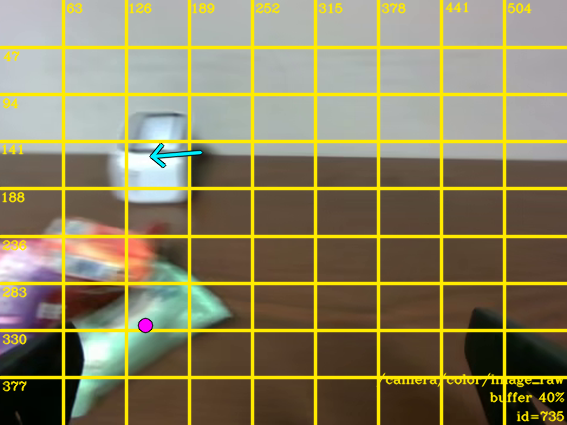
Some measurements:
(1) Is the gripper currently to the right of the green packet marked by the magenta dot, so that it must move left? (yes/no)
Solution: Yes
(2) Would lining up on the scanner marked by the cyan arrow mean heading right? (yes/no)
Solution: No
